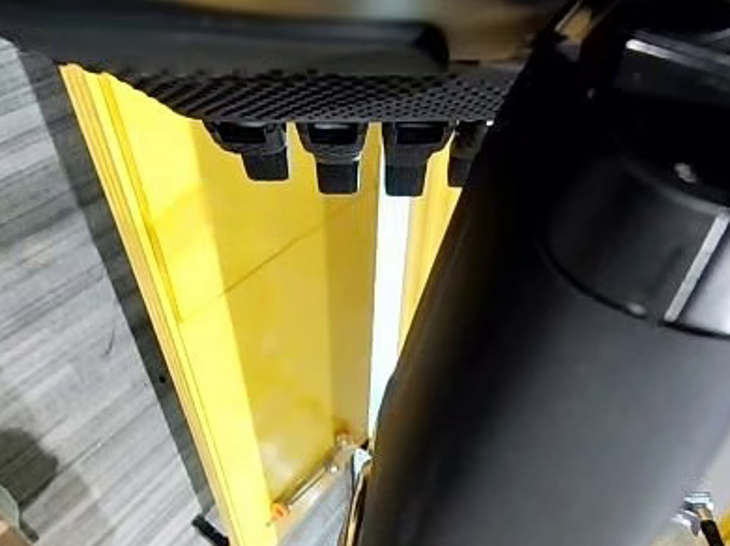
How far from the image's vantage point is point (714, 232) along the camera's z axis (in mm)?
44

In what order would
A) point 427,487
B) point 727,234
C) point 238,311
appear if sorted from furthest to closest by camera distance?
point 238,311, point 427,487, point 727,234

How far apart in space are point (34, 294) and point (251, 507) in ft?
1.863

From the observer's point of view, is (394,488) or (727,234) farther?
(394,488)

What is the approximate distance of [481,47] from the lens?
54mm

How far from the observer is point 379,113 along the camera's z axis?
0.095 m

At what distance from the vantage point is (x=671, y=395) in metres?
0.052

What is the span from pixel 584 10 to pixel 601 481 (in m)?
0.046

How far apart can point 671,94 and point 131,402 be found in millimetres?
1016

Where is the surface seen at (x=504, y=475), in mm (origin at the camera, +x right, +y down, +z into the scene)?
(15, 22, 62)

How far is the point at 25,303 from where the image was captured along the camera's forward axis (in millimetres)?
728

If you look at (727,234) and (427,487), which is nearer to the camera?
(727,234)

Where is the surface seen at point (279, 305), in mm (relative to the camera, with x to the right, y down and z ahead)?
(-123, 47, 825)

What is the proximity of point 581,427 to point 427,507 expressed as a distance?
2.5 cm

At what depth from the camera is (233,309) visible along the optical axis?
0.752m

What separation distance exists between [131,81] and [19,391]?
2.787 feet

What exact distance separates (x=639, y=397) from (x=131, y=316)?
0.897m

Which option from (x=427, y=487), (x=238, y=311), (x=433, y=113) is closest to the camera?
(x=427, y=487)

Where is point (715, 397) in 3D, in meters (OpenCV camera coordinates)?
(0.033, 0.011, 0.053)

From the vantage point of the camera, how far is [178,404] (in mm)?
1043

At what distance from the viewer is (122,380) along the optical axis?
91.2 cm

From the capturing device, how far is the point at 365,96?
87 millimetres

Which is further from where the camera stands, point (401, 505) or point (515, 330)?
point (401, 505)
